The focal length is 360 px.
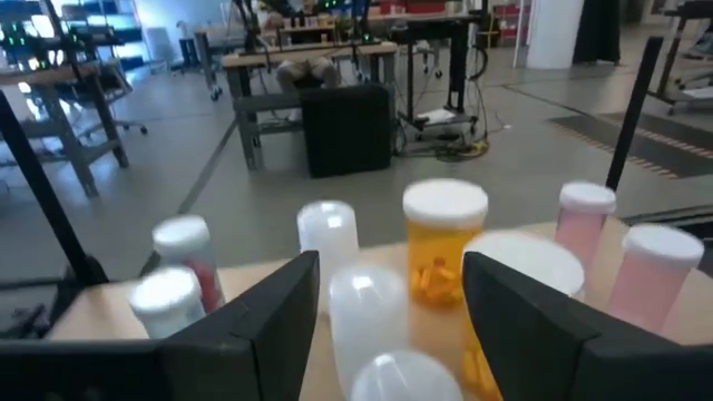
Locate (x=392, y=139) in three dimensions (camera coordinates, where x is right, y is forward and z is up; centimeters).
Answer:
(25.1, 275.4, 48.7)

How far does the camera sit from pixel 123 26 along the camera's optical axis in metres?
5.022

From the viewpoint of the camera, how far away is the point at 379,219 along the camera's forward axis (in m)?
2.032

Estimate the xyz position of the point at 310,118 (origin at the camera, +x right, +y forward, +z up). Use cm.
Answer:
(-32.8, 239.2, 56.4)

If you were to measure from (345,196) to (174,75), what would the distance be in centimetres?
483.2

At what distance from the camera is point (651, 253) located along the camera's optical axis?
15.5cm

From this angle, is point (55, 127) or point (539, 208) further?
point (55, 127)

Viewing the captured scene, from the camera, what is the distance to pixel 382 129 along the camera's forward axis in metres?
2.513

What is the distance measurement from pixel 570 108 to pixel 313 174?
9.043 feet

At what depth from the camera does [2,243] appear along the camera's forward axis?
80.81 inches

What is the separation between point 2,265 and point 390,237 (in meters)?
2.008

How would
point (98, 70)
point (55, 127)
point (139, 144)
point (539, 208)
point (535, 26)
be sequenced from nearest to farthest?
1. point (539, 208)
2. point (55, 127)
3. point (98, 70)
4. point (139, 144)
5. point (535, 26)

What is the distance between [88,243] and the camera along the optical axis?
2.007 metres

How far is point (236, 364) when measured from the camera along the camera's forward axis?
0.170 ft

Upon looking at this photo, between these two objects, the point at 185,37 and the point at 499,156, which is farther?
the point at 185,37

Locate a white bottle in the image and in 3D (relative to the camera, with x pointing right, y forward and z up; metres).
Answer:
(368,306), at (0.003, 0.139, -0.040)

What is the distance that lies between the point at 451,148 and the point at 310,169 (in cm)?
115.0

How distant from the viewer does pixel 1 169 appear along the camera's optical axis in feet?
9.499
